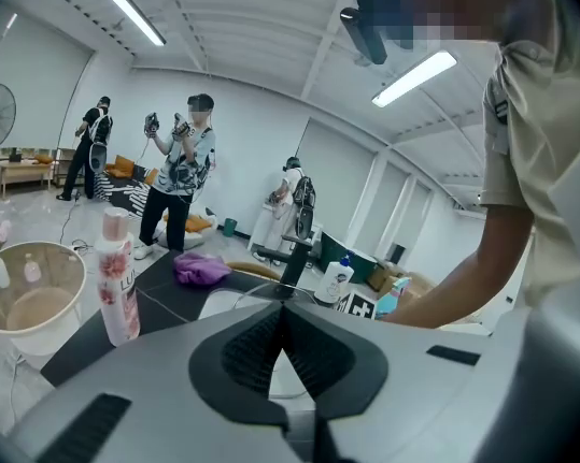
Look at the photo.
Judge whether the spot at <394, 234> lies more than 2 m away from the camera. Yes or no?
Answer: Yes.
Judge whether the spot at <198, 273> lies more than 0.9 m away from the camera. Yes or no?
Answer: No.
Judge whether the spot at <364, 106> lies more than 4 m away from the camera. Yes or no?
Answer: No.
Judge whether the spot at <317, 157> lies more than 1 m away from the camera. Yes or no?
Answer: Yes.
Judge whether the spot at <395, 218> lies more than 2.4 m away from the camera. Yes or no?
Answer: Yes.
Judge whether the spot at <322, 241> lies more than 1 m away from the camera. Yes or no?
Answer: Yes.
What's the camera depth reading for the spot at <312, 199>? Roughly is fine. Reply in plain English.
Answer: Close to 2.2 m.
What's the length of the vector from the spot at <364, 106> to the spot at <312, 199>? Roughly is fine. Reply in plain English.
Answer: It's about 1.8 m.
